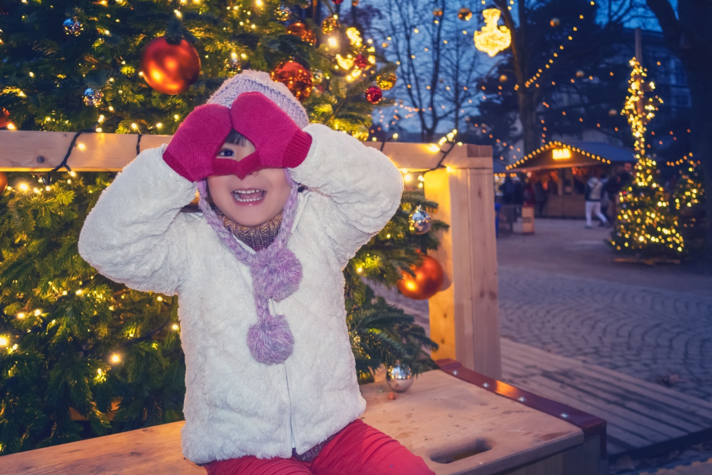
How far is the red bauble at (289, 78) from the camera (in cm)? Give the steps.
Opposite edges: (276, 67), (309, 94)
Actual span ≈ 21.7 cm
Apparent span = sqrt((309 - 276)^2 + (94 - 67)^2) = 43 px
Focal length ≈ 540 px
Depth = focal length * actual span / apparent span = 540 * 21.7 / 43 = 272.5 cm
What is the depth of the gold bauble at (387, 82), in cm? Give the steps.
Opposite edges: (375, 80), (396, 80)
Actual span ≈ 12.1 cm
Apparent span = 396 - 375 = 21 px
Depth = focal length * actual span / apparent span = 540 * 12.1 / 21 = 311.1 cm
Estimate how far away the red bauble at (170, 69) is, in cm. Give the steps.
Opposite edges: (140, 65), (200, 65)
Actual span ≈ 27.7 cm
Apparent span = 200 - 140 = 60 px
Depth = focal length * actual span / apparent span = 540 * 27.7 / 60 = 249.3 cm
